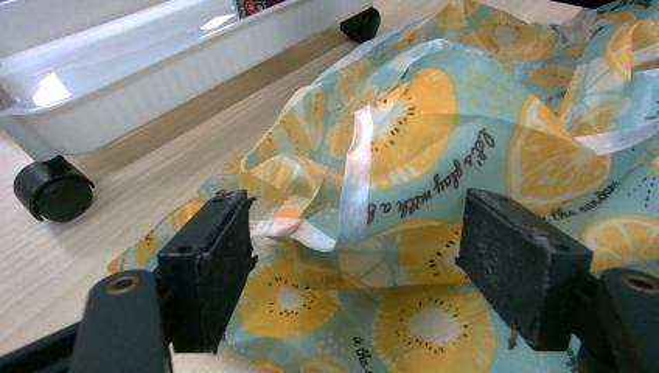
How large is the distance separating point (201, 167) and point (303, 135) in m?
0.106

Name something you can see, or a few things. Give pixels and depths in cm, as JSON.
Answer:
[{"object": "bag", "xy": [420, 146], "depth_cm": 10.1}]

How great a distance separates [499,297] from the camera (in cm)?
7.9

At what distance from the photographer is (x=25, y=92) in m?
0.253

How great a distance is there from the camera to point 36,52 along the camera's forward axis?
297 millimetres

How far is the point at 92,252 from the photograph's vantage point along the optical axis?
202mm

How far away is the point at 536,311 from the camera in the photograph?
0.218 ft

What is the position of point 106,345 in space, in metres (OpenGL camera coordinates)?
(-0.034, -0.024, -0.050)

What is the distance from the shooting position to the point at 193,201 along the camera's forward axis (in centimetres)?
18.1

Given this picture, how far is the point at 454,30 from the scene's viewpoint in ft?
0.859

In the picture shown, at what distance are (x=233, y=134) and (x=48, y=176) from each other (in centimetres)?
12.0

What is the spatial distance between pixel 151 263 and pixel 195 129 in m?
0.136

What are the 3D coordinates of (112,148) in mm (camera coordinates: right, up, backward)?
(-170, 30, -262)

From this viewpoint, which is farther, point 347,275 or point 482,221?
point 347,275

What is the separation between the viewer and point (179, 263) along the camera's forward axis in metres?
0.068

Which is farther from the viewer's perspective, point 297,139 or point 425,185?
point 297,139

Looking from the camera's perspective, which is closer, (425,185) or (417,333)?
(425,185)

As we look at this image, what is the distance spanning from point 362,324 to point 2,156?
30.7 centimetres
